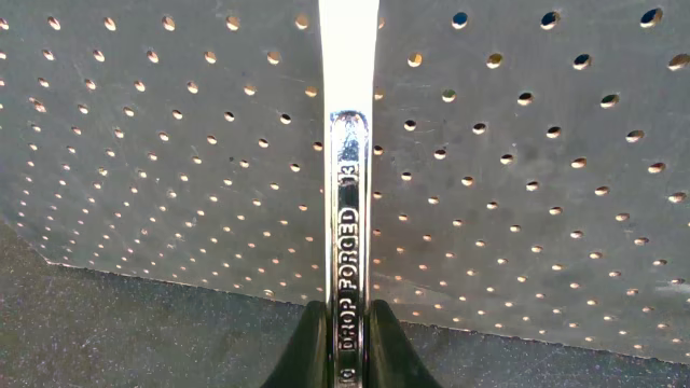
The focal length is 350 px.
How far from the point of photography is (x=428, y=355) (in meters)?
0.235

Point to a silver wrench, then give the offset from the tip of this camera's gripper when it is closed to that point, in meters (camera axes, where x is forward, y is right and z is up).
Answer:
[347, 194], offset (-0.013, 0.002, 0.036)

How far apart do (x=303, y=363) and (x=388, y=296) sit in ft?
0.564

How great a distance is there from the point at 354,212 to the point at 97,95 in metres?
0.154

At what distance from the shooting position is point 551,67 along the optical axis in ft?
0.380

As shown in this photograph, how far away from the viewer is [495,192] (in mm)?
155

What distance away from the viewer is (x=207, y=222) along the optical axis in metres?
0.218

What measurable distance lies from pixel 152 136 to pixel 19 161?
11.1 centimetres

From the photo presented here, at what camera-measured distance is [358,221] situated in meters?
0.084

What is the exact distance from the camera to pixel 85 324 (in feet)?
0.895

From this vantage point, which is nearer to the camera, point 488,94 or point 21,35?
point 488,94

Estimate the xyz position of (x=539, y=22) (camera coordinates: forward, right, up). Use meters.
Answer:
(0.108, 0.063, 0.054)

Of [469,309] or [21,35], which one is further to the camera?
[469,309]

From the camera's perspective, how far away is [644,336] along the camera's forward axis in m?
0.204

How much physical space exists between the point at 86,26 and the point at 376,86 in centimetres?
12.2

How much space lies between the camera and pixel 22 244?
0.330 meters

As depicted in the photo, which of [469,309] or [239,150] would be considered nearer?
[239,150]

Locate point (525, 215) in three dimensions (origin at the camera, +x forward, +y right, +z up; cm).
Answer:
(16.0, 8.7, -0.9)
